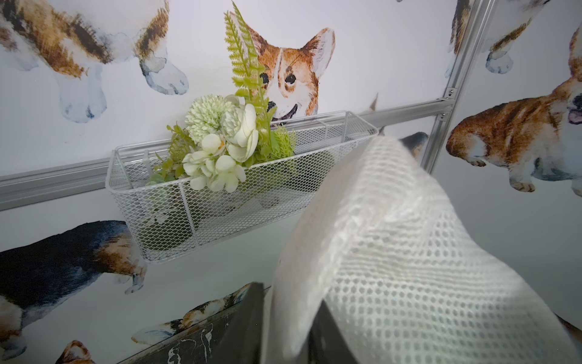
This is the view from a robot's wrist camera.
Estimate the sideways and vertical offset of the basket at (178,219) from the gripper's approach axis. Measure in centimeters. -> 12.4 cm to the left / 6.0 cm down
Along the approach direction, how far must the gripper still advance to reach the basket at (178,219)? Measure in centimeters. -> Approximately 13.1 cm
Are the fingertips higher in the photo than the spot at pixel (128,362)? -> Yes
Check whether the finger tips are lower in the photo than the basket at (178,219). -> Yes
